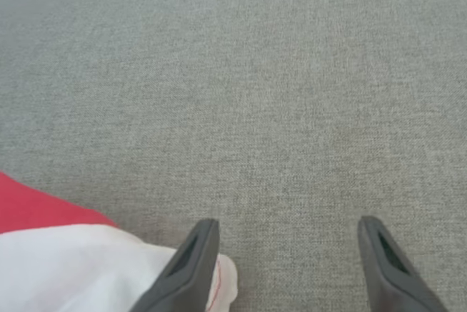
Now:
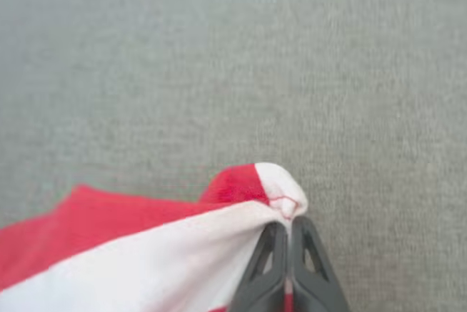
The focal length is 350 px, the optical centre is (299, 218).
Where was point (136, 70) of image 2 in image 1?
[79, 72]
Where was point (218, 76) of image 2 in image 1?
[149, 74]
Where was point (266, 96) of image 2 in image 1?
[188, 88]
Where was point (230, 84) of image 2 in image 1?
[158, 80]
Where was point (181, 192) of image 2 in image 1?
[108, 170]
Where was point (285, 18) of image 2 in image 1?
[211, 25]
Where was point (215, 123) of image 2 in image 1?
[142, 112]
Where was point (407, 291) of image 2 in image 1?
[296, 242]
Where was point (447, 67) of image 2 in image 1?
[343, 58]
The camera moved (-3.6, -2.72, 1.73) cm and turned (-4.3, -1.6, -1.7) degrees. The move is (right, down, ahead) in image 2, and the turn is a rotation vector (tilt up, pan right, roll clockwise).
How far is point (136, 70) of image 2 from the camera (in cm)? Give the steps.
Match in image 1: (79, 72)
Lens distortion: small
Corrected for the turn = (79, 72) rotated by (4.3, 1.6, 1.7) degrees = (90, 36)
Parallax in x = 90 - 136 = -46 px
Pixels from centre = 90 - 299 = -209 px
Depth = (focal length × move right - pixels from centre × move ahead) / parallax = (350 × (-3.6) - (-209) × 1.73) / (-46) = (-1260 - (-361.57)) / (-46) = -898.43 / (-46) = 19.5 cm
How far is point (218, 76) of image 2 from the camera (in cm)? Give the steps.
Match in image 1: (149, 74)
Lens distortion: small
Corrected for the turn = (149, 74) rotated by (4.3, 1.6, 1.7) degrees = (160, 40)
Parallax in x = 160 - 218 = -58 px
Pixels from centre = 160 - 299 = -139 px
Depth = (focal length × move right - pixels from centre × move ahead) / parallax = (350 × (-3.6) - (-139) × 1.73) / (-58) = (-1260 - (-240.47)) / (-58) = -1019.53 / (-58) = 17.6 cm
